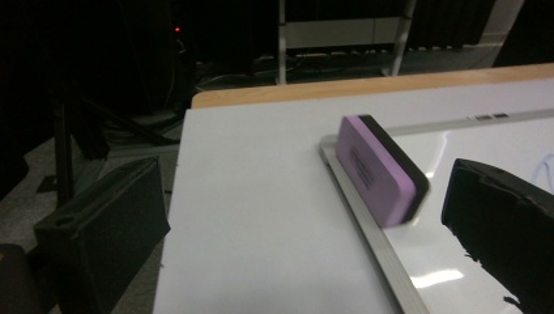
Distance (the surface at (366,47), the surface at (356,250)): 1939 mm
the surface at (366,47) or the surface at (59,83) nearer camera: The surface at (59,83)
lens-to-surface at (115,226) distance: 65 mm
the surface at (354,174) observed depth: 277 mm
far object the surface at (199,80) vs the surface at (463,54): The surface at (463,54)
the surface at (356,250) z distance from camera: 237 mm
